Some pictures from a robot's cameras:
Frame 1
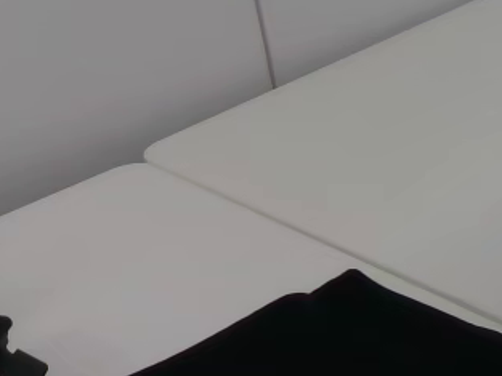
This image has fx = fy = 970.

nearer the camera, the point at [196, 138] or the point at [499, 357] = the point at [499, 357]
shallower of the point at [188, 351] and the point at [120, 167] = the point at [188, 351]
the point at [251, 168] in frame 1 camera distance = 81.4 cm
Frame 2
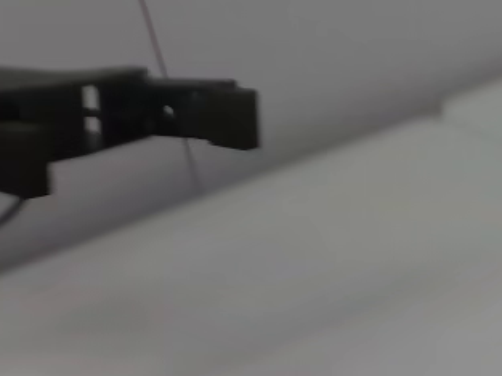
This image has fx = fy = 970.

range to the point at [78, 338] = 66.2 cm
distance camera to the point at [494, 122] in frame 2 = 81.6 cm
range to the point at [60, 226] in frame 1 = 79.3 cm
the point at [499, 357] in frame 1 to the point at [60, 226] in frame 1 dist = 40.3 cm
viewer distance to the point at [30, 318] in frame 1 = 66.8 cm
